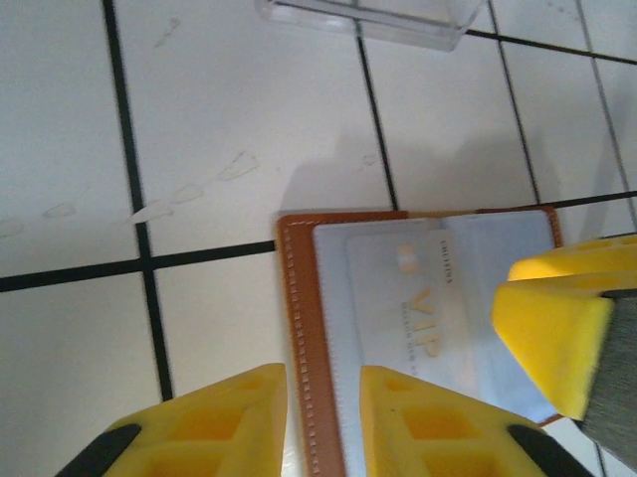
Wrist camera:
Sideways move to line up with the card holder at pixel <295, 298>, please. (Unit: m)
0.009 left
Estimate how much forward motion is left before the fingertips draw level with the card holder at pixel <295, 298>. (Unit: m)
0.045
